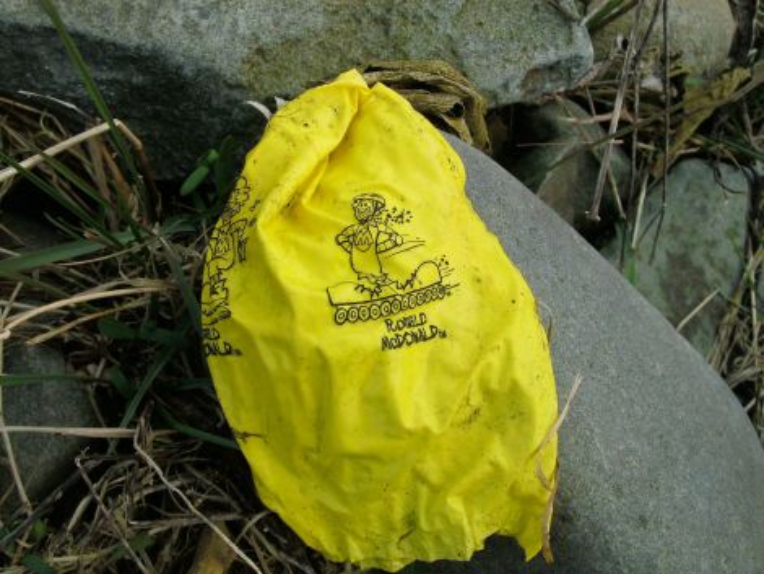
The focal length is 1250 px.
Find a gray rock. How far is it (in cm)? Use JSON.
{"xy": [691, 246], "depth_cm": 71.9}
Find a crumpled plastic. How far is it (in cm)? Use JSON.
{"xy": [377, 339], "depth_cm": 46.3}
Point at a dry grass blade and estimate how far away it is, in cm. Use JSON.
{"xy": [191, 503], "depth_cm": 51.0}
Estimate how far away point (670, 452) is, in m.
0.541
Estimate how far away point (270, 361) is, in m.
0.463
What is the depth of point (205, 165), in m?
0.570
